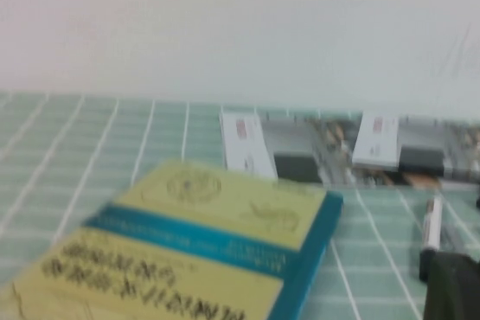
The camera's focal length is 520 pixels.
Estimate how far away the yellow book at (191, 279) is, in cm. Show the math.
Actual span ≈ 19.0 cm
Opposite edges: (48, 251), (302, 301)
Span in pixels = sqrt((302 - 48)^2 + (301 - 251)^2) = 259 px
Distance = focal length * actual span / span in pixels = 520 * 19.0 / 259 = 38.1 cm
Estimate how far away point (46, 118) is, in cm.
66.0
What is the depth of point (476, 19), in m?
0.727
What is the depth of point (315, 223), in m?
0.464
